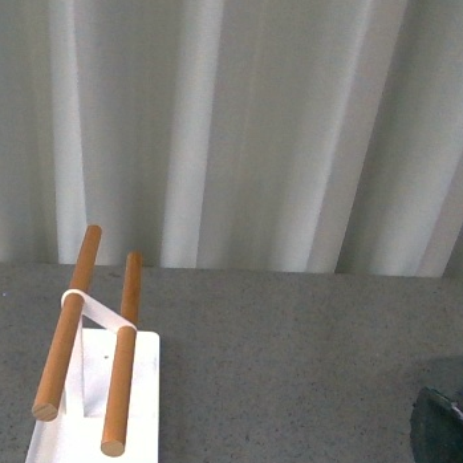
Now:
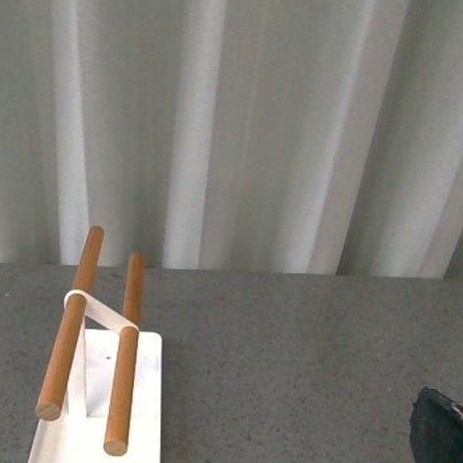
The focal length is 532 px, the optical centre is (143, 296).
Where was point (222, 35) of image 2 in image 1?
[219, 33]
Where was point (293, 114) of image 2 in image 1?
[291, 113]
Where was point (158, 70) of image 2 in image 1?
[155, 69]
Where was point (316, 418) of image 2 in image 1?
[314, 417]
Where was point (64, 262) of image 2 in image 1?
[62, 261]
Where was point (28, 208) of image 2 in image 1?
[26, 208]
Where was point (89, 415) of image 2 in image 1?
[87, 415]
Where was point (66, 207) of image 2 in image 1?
[64, 206]
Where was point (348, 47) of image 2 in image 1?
[346, 44]
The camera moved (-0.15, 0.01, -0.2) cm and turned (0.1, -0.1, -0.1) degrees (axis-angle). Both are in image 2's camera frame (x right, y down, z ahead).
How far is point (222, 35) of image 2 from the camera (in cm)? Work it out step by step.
Same point in image 1: (219, 33)
Lens distortion: small
With the camera's turn undone = (219, 33) rotated by (-0.1, 0.1, 0.1) degrees = (220, 34)
Parallax in x = 220 - 222 = -2 px, too small to triangulate
Depth: about 55.5 cm
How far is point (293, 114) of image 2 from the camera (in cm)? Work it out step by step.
Same point in image 1: (291, 113)
Lens distortion: small
With the camera's turn undone = (291, 113) rotated by (-0.1, 0.1, 0.1) degrees = (292, 114)
Parallax in x = 292 - 293 = -1 px, too small to triangulate
Depth: about 64.1 cm
